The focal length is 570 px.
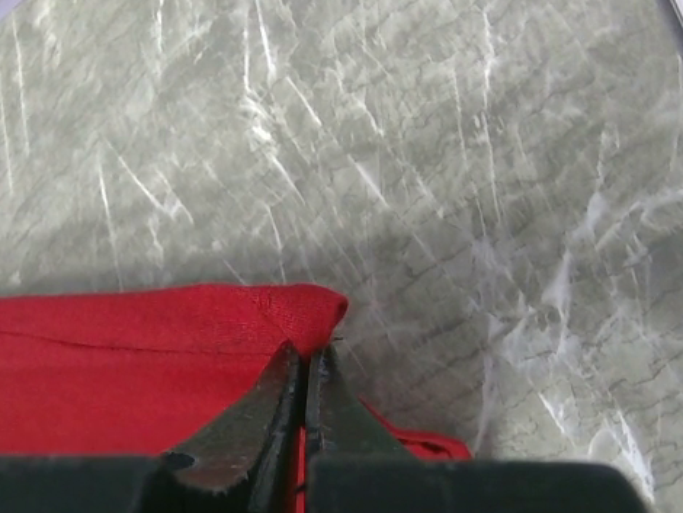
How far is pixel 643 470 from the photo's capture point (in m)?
0.19

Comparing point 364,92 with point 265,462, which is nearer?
point 265,462

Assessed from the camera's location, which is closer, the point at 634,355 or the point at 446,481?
the point at 446,481

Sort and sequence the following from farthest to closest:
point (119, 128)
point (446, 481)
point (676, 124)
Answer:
point (119, 128)
point (676, 124)
point (446, 481)

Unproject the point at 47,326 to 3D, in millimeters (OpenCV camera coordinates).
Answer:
(-156, 37, 297)

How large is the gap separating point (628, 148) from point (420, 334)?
97 millimetres

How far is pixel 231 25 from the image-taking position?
0.826ft

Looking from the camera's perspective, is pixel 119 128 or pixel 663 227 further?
pixel 119 128

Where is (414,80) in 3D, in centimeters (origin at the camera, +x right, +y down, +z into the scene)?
(2.8, -6.6, 21.9)

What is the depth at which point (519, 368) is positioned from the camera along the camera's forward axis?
20.7 centimetres

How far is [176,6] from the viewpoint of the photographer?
263 millimetres

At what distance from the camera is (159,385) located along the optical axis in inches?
10.61

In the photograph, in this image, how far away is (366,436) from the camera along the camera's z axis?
8.4 centimetres

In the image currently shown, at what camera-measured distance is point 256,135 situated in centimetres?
24.8

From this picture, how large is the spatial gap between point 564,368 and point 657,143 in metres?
0.08

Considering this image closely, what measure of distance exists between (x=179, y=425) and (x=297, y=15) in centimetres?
19.1

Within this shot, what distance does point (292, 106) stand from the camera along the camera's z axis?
0.24 m

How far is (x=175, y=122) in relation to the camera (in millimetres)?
266

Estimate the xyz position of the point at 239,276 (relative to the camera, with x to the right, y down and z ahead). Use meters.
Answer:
(-0.046, 0.009, 0.255)

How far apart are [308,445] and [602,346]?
0.481ft

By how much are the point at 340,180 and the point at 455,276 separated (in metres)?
0.06

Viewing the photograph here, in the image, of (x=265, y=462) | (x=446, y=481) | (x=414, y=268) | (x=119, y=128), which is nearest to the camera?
(x=446, y=481)
